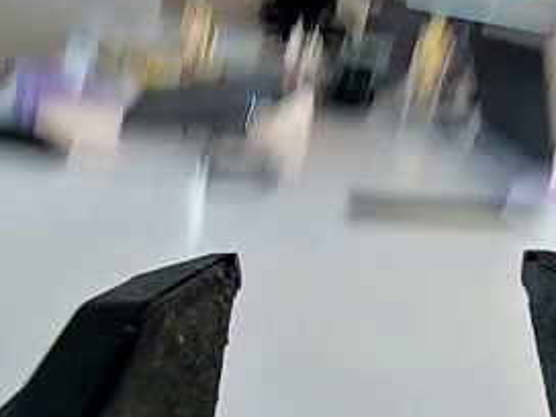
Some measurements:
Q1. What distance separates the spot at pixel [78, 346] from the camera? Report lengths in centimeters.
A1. 7.0 cm

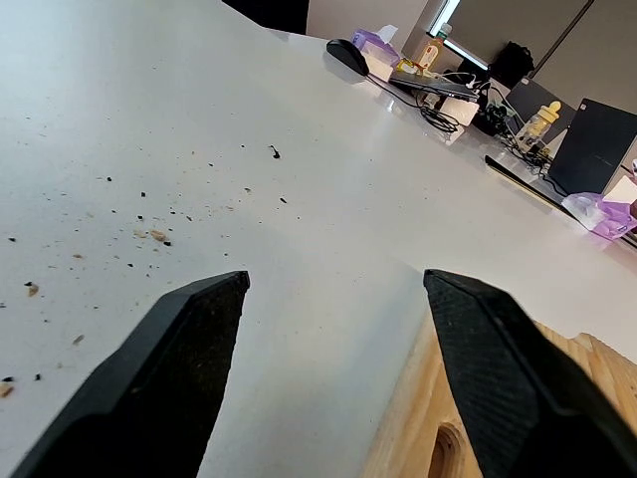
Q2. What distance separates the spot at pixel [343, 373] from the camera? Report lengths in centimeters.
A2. 11.7 cm

